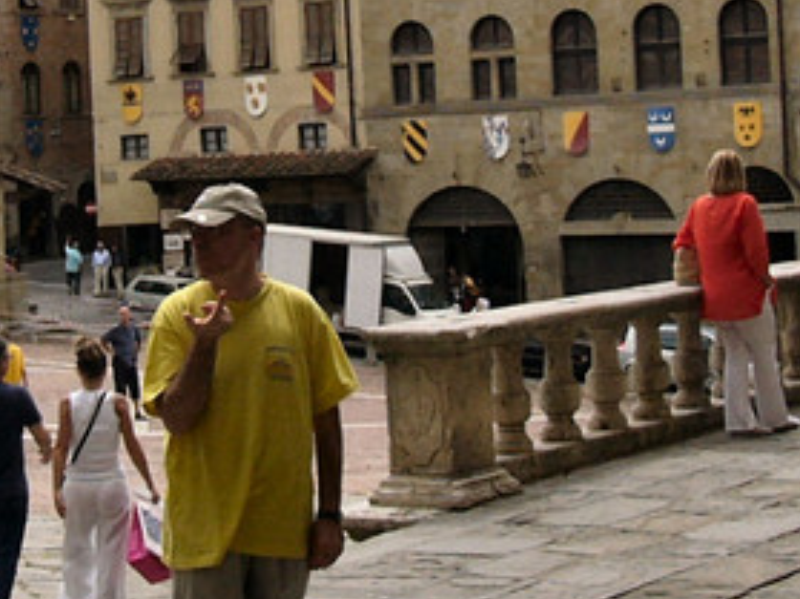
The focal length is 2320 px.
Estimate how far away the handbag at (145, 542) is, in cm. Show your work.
Opposite edges: (134, 500), (151, 584)
Physical size ~ 51.5 cm
Apparent size = sqrt((151 - 134)**2 + (584 - 500)**2) = 86 px
Distance from the camera = focal length * physical size / apparent size = 2320 * 51.5 / 86 = 1389.3 cm
